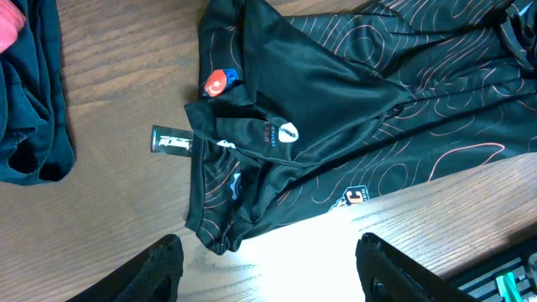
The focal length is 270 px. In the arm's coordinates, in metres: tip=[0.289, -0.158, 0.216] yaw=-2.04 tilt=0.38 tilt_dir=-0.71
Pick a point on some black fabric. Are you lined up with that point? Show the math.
Black fabric: at (396, 80)
Spot straight below the gripper: (251, 164)
Offset right in the picture: about 0.168 m
Offset up in the picture: about 0.098 m
Picture right, in the arm's axes = (cos(yaw), sin(yaw)) = (cos(-2.04), sin(-2.04)) = (-0.452, -0.892)
Picture up, in the arm's axes = (-sin(yaw), cos(yaw)) = (0.892, -0.452)
Move = offset right * picture right + offset up * picture up = 0.168 * (-0.452, -0.892) + 0.098 * (0.892, -0.452) = (0.011, -0.194) m
Goal = tip + move = (0.289, -0.158) + (0.011, -0.194) = (0.300, -0.352) m
Distance to move = sqrt(0.011^2 + (-0.194)^2) = 0.194 m
Lined up (within 0.02 m)? 0.194 >= 0.02, so no
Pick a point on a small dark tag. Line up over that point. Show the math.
Small dark tag: at (170, 139)
Spot straight below the gripper: (251, 164)
Offset right in the picture: about -0.092 m
Offset up in the picture: about 0.026 m
Picture right, in the arm's axes = (cos(yaw), sin(yaw)) = (cos(-2.04), sin(-2.04)) = (-0.452, -0.892)
Picture up, in the arm's axes = (-sin(yaw), cos(yaw)) = (0.892, -0.452)
Move = offset right * picture right + offset up * picture up = -0.092 * (-0.452, -0.892) + 0.026 * (0.892, -0.452) = (0.065, 0.070) m
Goal = tip + move = (0.289, -0.158) + (0.065, 0.070) = (0.354, -0.088) m
Distance to move = sqrt(0.065^2 + 0.070^2) = 0.096 m
Lined up before moving (within 0.02 m)? 0.096 >= 0.02, so no
